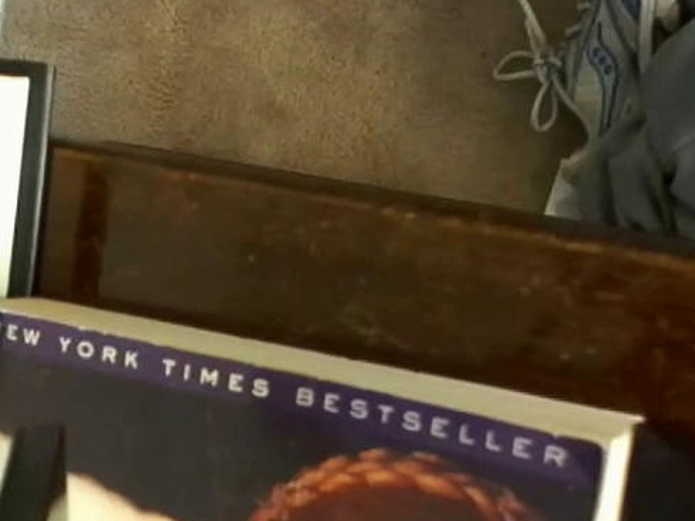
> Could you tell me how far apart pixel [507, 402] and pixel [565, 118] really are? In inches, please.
33.5 inches.
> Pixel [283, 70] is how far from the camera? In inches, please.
43.2 inches.
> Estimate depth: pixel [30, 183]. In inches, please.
9.0 inches.
